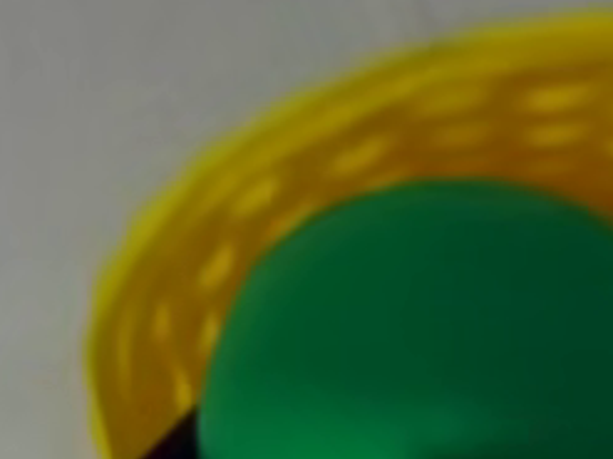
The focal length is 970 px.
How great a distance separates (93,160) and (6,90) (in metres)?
0.050

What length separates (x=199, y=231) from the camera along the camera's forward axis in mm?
211

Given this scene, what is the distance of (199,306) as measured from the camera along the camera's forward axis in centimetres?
22.7

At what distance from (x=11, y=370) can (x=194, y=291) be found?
12.7 cm

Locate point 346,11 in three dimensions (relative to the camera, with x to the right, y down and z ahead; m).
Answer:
(0.012, -0.073, 0.320)

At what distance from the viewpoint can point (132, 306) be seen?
0.204 metres

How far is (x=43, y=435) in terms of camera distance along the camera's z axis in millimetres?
309

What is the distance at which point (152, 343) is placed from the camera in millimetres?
211

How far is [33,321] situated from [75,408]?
34mm

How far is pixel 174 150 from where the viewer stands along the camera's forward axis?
12.69 inches

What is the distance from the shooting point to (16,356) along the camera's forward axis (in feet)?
1.045

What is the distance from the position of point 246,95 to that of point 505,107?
0.115 metres

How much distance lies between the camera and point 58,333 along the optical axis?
31.6 cm

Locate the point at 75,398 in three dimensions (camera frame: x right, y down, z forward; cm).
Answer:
(-7.7, 5.5, 31.0)

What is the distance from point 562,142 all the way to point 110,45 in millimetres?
171

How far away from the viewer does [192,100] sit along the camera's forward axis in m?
0.326

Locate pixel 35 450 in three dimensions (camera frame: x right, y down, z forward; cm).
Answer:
(-9.2, 7.3, 30.9)
